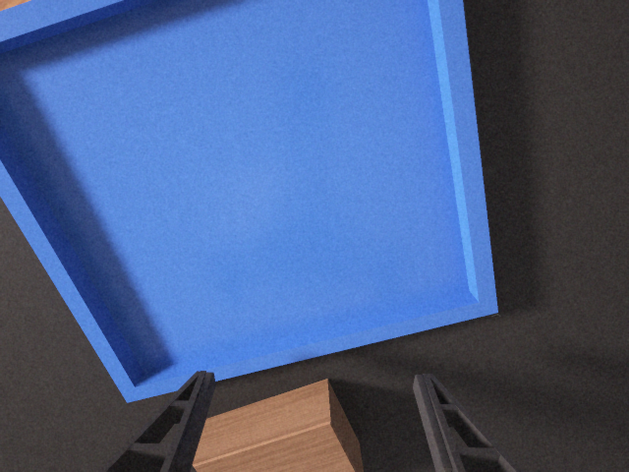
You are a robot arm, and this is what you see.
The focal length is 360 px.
The spot at (x=273, y=127) sits 106 mm from the camera.
Taking depth into account, the spot at (x=273, y=127) and the block seen at (x=282, y=436) are 104 mm apart.
The distance of the tray seen at (x=245, y=176) from the spot at (x=205, y=360) is about 70 mm.
Along the camera's viewing axis, the tray seen at (x=245, y=176) is 111 mm out.
